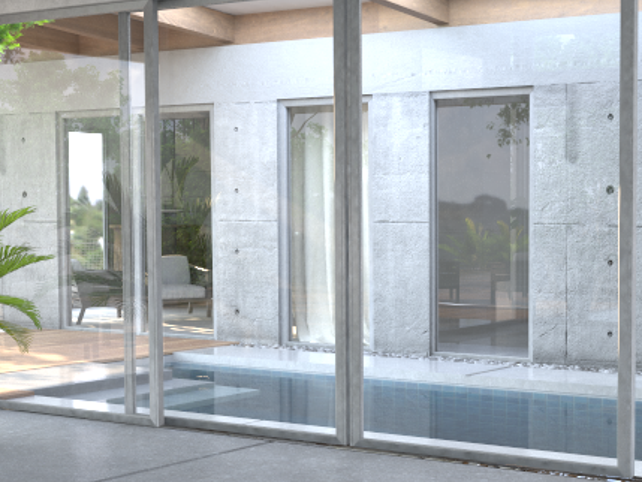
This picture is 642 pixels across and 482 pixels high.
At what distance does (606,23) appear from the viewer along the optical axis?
6774 millimetres

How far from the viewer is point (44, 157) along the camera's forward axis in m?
9.31

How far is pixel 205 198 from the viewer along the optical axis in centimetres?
853

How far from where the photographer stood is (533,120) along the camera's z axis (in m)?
7.05

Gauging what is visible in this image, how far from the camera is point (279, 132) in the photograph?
8142 mm

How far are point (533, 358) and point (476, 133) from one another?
1.27 meters

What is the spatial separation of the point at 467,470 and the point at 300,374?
1435mm

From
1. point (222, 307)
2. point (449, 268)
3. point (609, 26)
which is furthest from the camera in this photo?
point (222, 307)

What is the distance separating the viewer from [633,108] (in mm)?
6685

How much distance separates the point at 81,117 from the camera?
907 cm

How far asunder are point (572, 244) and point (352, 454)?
1.80 meters

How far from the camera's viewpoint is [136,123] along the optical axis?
8758mm

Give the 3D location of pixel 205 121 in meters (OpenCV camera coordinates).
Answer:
(-0.71, -0.74, 8.51)

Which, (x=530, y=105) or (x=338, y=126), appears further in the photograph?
(x=338, y=126)

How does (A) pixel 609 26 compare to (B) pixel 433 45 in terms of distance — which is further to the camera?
(B) pixel 433 45

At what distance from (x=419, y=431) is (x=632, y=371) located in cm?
140

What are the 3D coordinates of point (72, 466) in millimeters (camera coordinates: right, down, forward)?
(-1351, 1238, 7442)

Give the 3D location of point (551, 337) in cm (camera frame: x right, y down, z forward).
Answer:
(123, 52, 701)

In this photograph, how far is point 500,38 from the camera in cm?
717

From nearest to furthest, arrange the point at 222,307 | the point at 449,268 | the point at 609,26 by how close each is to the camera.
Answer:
the point at 609,26 < the point at 449,268 < the point at 222,307

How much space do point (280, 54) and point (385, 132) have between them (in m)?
0.91

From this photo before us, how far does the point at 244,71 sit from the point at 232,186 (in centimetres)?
71

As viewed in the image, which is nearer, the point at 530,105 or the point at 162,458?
the point at 530,105
